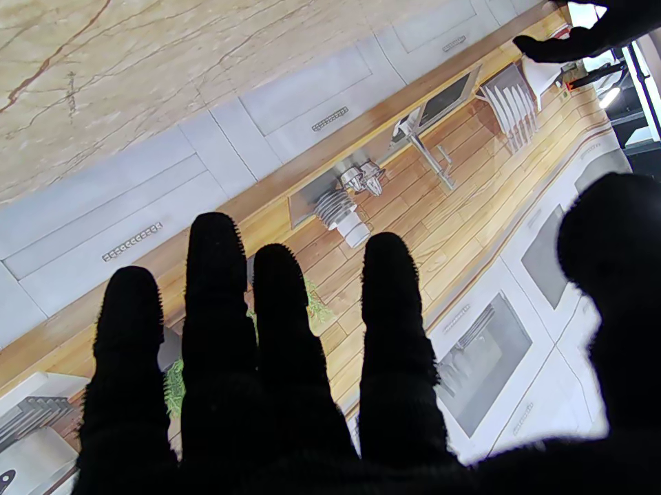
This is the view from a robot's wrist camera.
### Tell me how far into the scene the point at column 126, row 40 sits, measured from the camera.
(A) 21.4 centimeters (B) 10.7 centimeters
A

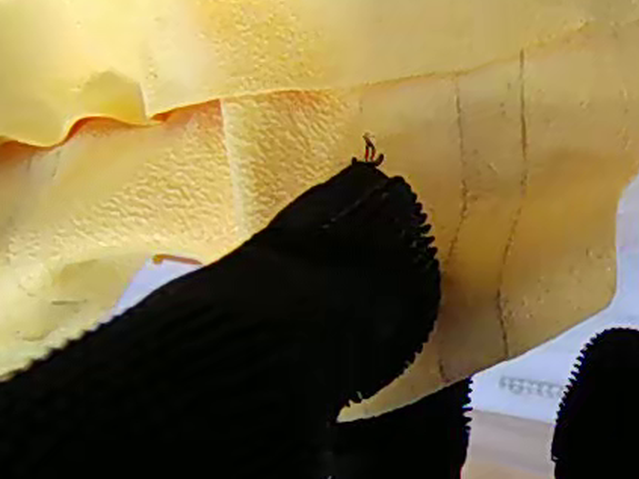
### Tell me how far into the scene the point at column 85, row 82 sits, measured from the camera.
(A) 64.1 centimeters (B) 7.0 centimeters (C) 14.7 centimeters (D) 30.7 centimeters
C

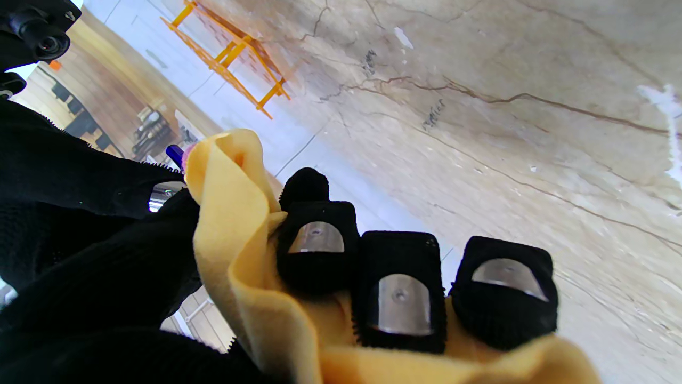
### Tell me how far into the scene the point at column 464, row 174 sits, measured from the camera.
(A) 45.2 centimeters (B) 21.7 centimeters
B

